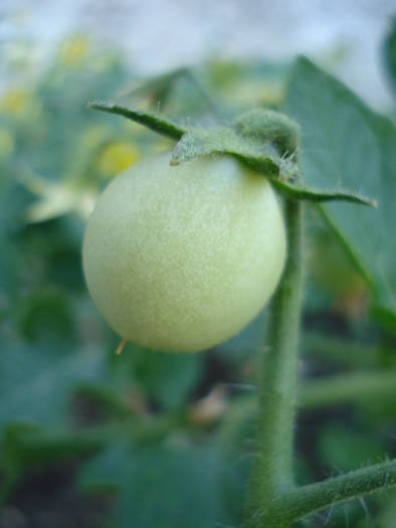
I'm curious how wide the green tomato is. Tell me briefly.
The green tomato: about 2.4 cm.
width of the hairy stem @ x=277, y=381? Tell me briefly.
It's about 0.5 cm across.
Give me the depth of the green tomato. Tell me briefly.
That's 10.3 cm.
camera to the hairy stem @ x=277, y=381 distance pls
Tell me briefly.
Estimated at 11.4 cm.
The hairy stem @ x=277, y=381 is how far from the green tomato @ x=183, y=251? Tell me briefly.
Roughly 2.3 cm in a straight line.
